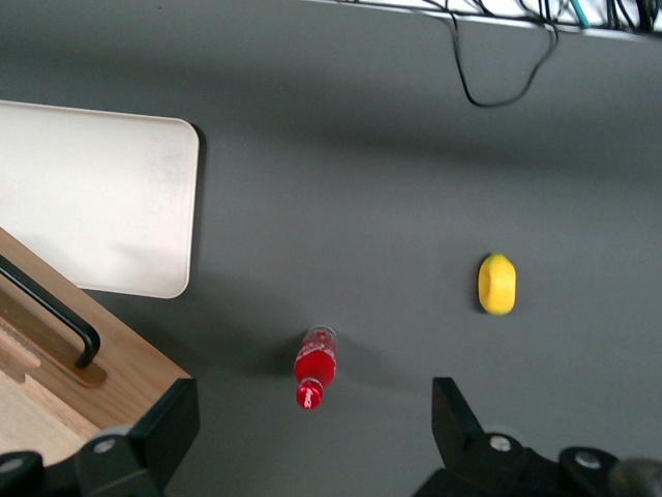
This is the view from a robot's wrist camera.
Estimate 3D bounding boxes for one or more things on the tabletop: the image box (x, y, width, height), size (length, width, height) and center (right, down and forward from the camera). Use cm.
red bottle: [295, 325, 42, 85], [4.7, 4.0, 18.8], [-1.8, 14.2, 52.0] cm
yellow object: [478, 254, 38, 61], [8.4, 4.2, 5.1], [23.6, 5.1, 57.0] cm

